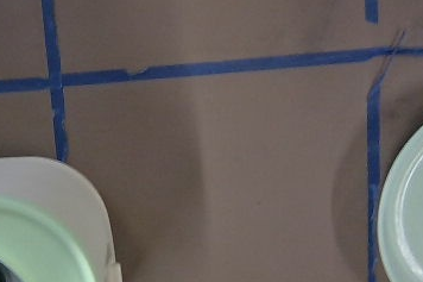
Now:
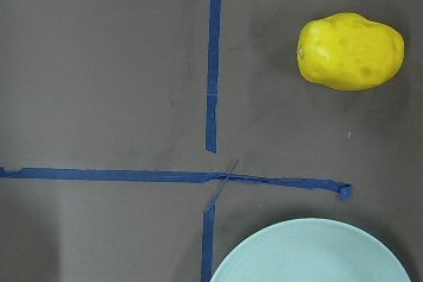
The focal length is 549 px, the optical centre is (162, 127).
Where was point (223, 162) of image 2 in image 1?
[388, 33]
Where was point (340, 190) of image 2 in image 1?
out of view
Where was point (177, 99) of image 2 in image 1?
out of view
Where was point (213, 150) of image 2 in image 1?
[374, 20]
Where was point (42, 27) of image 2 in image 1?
out of view
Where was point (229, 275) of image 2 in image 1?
[406, 166]
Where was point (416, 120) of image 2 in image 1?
out of view
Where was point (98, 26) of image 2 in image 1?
out of view
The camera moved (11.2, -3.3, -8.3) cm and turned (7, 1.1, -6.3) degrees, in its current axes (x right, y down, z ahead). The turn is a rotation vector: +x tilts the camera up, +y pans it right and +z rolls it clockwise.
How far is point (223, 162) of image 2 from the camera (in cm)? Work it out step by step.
In image 1: (388, 33)
Lens distortion: small
Without the rotation = (388, 33) rotated by (-7, -1.1, 6.3) degrees = (379, 125)
Disparity in x = 379 - 223 = 156 px
Pixels from centre = 379 - 162 = 217 px
Depth = (focal length * move right - pixels from centre * move ahead) / disparity = (549 * 11.2 - 217 * (-8.3)) / 156 = (6148.8 - (-1801.1)) / 156 = 7949.9 / 156 = 51.0 cm
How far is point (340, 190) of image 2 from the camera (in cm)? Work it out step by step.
In image 1: out of view, so can't triangulate
Depth: about 51.4 cm
